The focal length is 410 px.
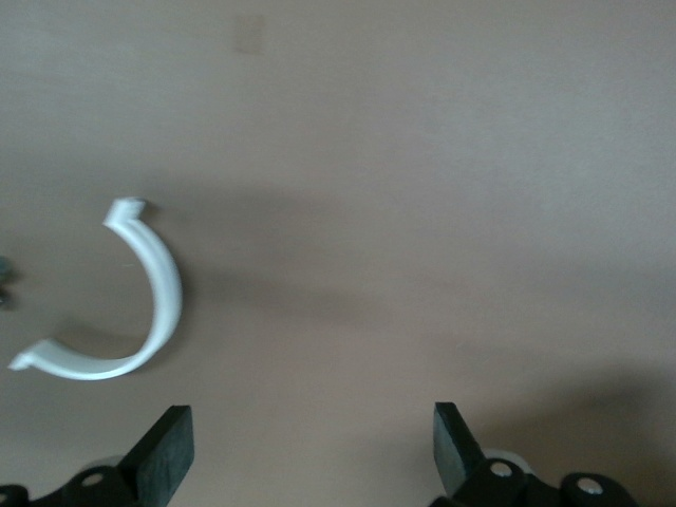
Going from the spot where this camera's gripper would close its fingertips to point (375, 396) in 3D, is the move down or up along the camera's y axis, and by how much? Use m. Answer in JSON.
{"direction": "down", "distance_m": 0.069}

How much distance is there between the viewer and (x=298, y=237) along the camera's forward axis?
35.5 centimetres

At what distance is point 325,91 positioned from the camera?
327 mm

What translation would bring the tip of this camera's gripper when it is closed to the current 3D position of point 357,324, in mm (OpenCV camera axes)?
(25, -2, 207)

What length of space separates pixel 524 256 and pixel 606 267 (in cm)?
7.2

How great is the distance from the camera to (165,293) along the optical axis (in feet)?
1.159

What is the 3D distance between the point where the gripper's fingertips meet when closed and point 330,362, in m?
0.219

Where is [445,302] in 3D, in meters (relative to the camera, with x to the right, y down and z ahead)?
(0.092, 0.039, 0.362)

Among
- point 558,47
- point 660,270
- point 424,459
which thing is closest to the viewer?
point 558,47

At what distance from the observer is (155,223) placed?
0.358 metres

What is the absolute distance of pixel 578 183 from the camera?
334 millimetres

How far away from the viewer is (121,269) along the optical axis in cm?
36.9

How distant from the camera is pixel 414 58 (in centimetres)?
31.8

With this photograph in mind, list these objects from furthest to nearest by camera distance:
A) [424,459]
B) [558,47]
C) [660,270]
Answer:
[424,459] > [660,270] > [558,47]

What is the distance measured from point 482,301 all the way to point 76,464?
0.438 m

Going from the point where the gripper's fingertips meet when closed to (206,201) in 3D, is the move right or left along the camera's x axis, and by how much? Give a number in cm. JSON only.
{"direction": "left", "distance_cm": 10.6}

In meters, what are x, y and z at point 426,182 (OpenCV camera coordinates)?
(0.070, -0.063, 0.340)

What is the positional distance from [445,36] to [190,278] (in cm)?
29.2

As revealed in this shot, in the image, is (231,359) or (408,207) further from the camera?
(231,359)

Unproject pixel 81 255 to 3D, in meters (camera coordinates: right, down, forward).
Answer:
(-0.235, -0.003, 0.368)

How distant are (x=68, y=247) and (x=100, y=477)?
0.328m

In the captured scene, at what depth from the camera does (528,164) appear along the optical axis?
0.333m

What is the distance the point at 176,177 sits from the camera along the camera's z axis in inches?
13.70

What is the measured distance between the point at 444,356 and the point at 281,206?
0.199 m

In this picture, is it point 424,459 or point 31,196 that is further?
point 424,459

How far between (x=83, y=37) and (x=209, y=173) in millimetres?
143

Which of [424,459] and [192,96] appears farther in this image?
[424,459]
